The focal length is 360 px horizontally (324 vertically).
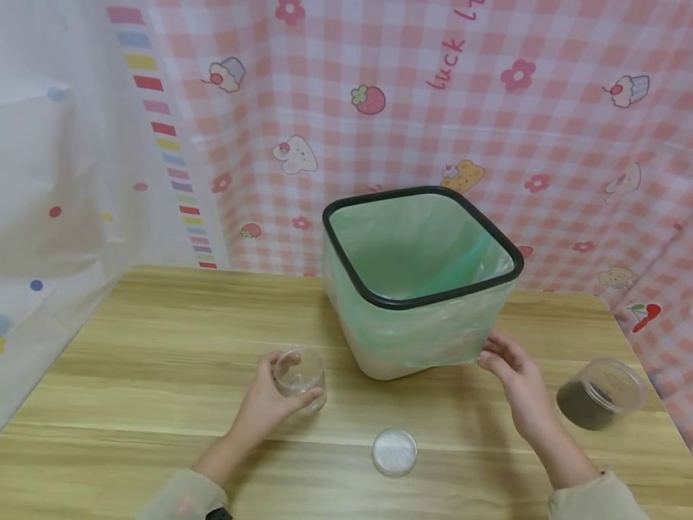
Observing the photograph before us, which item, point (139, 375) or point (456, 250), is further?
point (139, 375)

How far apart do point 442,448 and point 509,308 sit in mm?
333

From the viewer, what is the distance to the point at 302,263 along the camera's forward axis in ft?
2.436

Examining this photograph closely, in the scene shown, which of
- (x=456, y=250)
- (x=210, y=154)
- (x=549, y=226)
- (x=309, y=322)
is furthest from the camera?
(x=309, y=322)

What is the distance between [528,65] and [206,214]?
1.816 feet

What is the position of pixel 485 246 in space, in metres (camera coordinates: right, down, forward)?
(0.194, -0.021, 0.488)

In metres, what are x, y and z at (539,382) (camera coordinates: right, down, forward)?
(0.214, 0.152, 0.386)

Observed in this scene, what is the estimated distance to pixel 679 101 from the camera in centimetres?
43.0

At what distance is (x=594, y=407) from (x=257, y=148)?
27.32 inches

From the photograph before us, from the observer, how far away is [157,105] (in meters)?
0.513

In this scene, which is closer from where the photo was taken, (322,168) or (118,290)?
(322,168)

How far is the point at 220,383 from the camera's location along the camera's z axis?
0.606m

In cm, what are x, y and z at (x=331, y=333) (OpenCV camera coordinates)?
(-2.8, 15.2, 67.9)

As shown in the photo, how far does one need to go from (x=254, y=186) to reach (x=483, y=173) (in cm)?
36.8

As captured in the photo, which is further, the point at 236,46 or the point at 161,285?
the point at 161,285

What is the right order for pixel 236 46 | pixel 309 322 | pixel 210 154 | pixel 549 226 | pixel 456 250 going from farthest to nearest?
pixel 309 322 > pixel 549 226 > pixel 456 250 > pixel 210 154 > pixel 236 46

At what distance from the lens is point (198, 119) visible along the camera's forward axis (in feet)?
1.454

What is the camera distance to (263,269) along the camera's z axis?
2.544 feet

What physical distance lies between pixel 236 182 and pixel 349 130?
19.5 centimetres

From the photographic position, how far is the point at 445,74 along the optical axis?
1.416 ft

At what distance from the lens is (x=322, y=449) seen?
528mm

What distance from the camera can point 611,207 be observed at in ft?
1.813

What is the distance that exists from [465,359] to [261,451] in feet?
1.095
